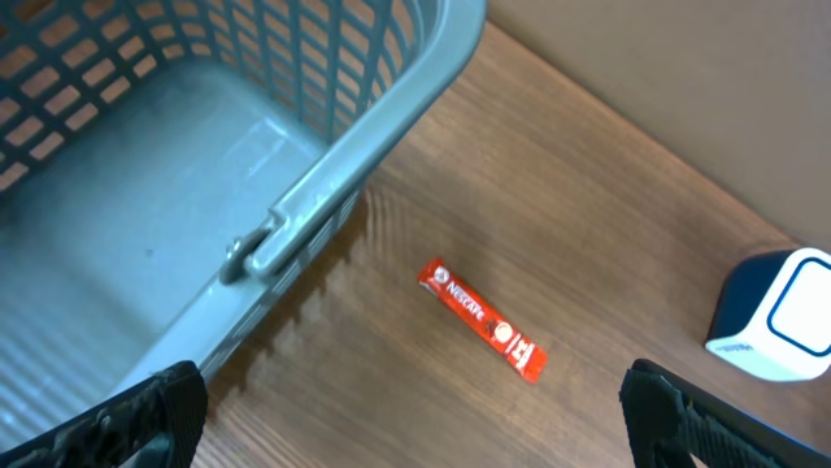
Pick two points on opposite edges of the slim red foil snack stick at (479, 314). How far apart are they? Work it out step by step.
True size ≈ 15.6 cm
Endpoints: (426, 265), (541, 371)
Size in pixels = sqrt((541 - 426)^2 + (371 - 265)^2) = 156 px
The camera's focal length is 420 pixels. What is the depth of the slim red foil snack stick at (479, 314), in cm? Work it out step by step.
Distance from the camera = focal length * true size / size in pixels = 420 * 15.6 / 156 = 42.0 cm
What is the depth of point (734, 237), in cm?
50.0
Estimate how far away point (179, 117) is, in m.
0.399
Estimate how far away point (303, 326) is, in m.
0.400
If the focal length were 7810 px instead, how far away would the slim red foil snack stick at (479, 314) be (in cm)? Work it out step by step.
Distance from the camera = focal length * true size / size in pixels = 7810 * 15.6 / 156 = 781.0 cm
